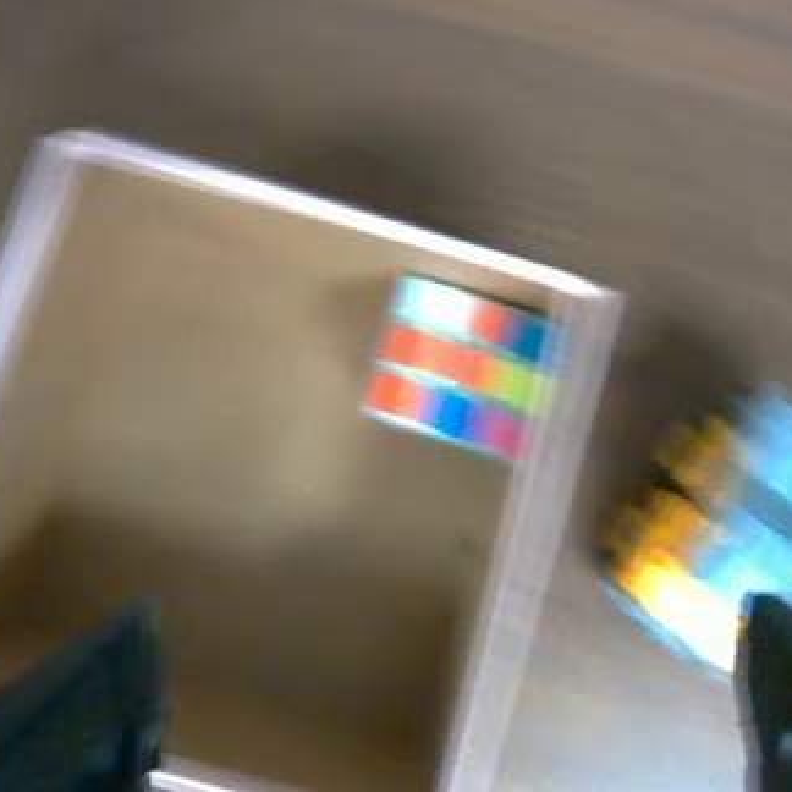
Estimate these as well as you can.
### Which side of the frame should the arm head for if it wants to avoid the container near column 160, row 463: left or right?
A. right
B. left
A

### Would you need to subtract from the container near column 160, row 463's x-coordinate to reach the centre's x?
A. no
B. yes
A

